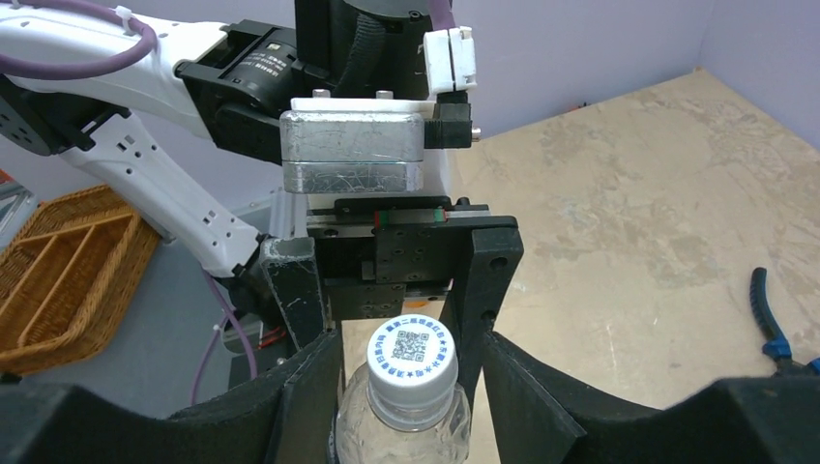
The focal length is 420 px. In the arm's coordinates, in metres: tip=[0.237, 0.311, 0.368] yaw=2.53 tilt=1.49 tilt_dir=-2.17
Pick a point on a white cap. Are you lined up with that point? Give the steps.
White cap: pixel (411, 347)
Going straight down, the gripper lands at: (410, 340)
Error right in the image: about 0.002 m
Error up in the image: about -0.006 m
Image right, in the arm's axes = (cos(yaw), sin(yaw)) = (cos(2.53), sin(2.53)) = (-0.819, 0.574)
Image up, in the arm's axes = (-sin(yaw), cos(yaw)) = (-0.574, -0.819)
Move = error right * image right + error up * image up = 0.002 * (-0.819, 0.574) + (-0.006) * (-0.574, -0.819) = (0.002, 0.006) m
New position = tip + move = (0.237, 0.311) + (0.002, 0.006) = (0.239, 0.317) m
Distance to move = sqrt(0.002^2 + 0.006^2) = 0.006 m
Lined up (within 0.02 m)? 0.006 < 0.02, so yes
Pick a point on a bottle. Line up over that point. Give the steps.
Bottle: pixel (402, 420)
Going straight down, the gripper lands at: (410, 340)
Error right in the image: about -0.005 m
Error up in the image: about -0.022 m
Image right, in the arm's axes = (cos(yaw), sin(yaw)) = (cos(2.53), sin(2.53)) = (-0.819, 0.574)
Image up, in the arm's axes = (-sin(yaw), cos(yaw)) = (-0.574, -0.819)
Move = error right * image right + error up * image up = -0.005 * (-0.819, 0.574) + (-0.022) * (-0.574, -0.819) = (0.017, 0.015) m
New position = tip + move = (0.237, 0.311) + (0.017, 0.015) = (0.254, 0.326) m
Distance to move = sqrt(0.017^2 + 0.015^2) = 0.023 m
Lined up before moving (within 0.02 m)? 0.023 >= 0.02, so no
